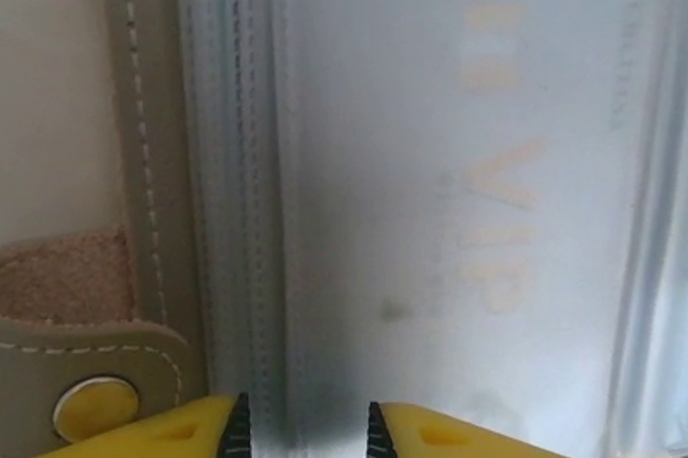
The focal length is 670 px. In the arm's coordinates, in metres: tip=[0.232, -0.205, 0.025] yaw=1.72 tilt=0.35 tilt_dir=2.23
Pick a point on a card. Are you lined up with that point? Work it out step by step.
Card: pixel (485, 168)
Spot straight below the gripper: (301, 413)
Gap right in the image ~ 0.027 m
Gap up in the image ~ 0.035 m
Image right, in the arm's axes = (cos(yaw), sin(yaw)) = (cos(1.72), sin(1.72)) = (-0.149, 0.989)
Image up, in the arm's axes = (-sin(yaw), cos(yaw)) = (-0.989, -0.149)
Move = gap right * image right + gap up * image up = 0.027 * (-0.149, 0.989) + 0.035 * (-0.989, -0.149) = (-0.039, 0.021) m
Target = tip + move = (0.232, -0.205) + (-0.039, 0.021) = (0.193, -0.184) m
Length of the move = sqrt((-0.039)**2 + 0.021**2) = 0.044 m
Lined up (within 0.02 m)? 0.044 >= 0.02, so no
